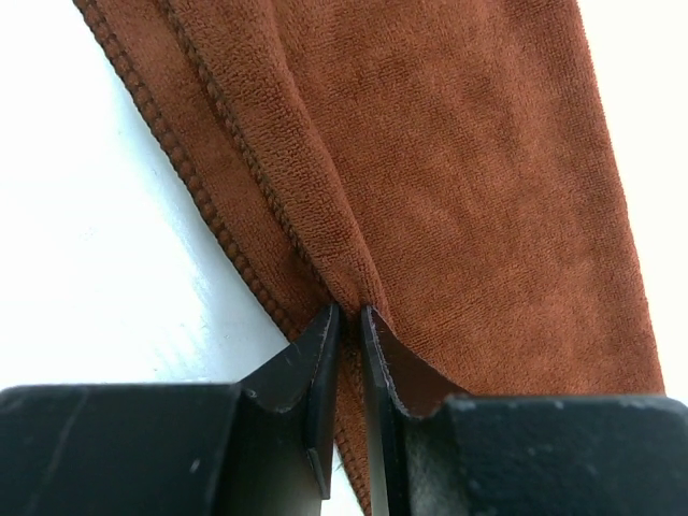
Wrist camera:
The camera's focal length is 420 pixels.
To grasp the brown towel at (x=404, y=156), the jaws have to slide right.
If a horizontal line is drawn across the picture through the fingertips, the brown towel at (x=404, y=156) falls above it.
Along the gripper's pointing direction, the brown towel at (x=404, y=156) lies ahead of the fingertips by 3.8cm.
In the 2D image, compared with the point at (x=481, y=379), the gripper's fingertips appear higher.
